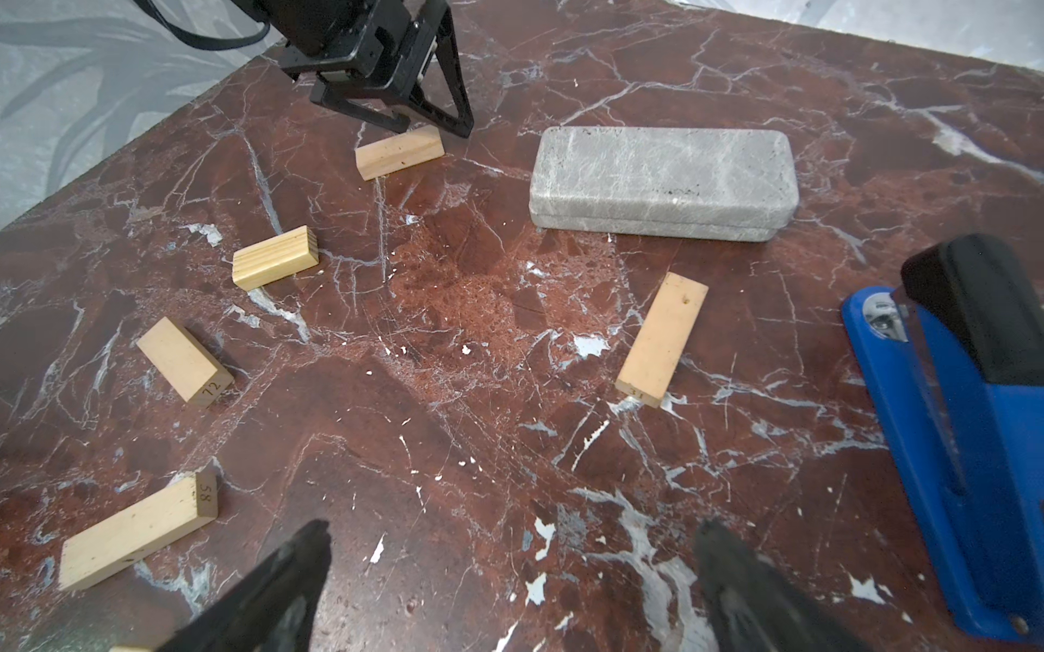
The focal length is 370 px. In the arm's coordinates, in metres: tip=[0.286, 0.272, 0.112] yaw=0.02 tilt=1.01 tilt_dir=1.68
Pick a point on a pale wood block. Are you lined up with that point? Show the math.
Pale wood block: at (411, 148)
Spot straight below the gripper: (536, 548)
Offset right in the picture ≈ -0.091 m
Offset up in the picture ≈ 0.283 m
Picture right, in the arm's axes = (cos(yaw), sin(yaw)) = (cos(0.02), sin(0.02)) = (1.000, 0.020)
Picture up, in the arm's axes = (-sin(yaw), cos(yaw)) = (-0.020, 1.000)
Move = offset right × picture right + offset up × picture up = -0.091 × (1.000, 0.020) + 0.283 × (-0.020, 1.000) = (-0.097, 0.281) m
Target = tip + move = (0.286, 0.272) + (-0.097, 0.281) = (0.189, 0.553) m
Length of the move = √((-0.097)² + 0.281²) = 0.297 m
Lined up (within 0.02 m)? 0.297 ≥ 0.02, so no
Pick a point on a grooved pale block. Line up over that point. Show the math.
Grooved pale block: at (284, 254)
Spot straight below the gripper: (536, 548)
Offset right in the picture ≈ -0.180 m
Offset up in the picture ≈ 0.186 m
Picture right, in the arm's axes = (cos(yaw), sin(yaw)) = (cos(0.02), sin(0.02)) = (1.000, 0.020)
Picture up, in the arm's axes = (-sin(yaw), cos(yaw)) = (-0.020, 1.000)
Move = offset right × picture right + offset up × picture up = -0.180 × (1.000, 0.020) + 0.186 × (-0.020, 1.000) = (-0.184, 0.182) m
Target = tip + move = (0.286, 0.272) + (-0.184, 0.182) = (0.102, 0.454) m
Length of the move = √((-0.184)² + 0.182²) = 0.259 m
Lined up already (within 0.02 m)? 0.259 ≥ 0.02, so no
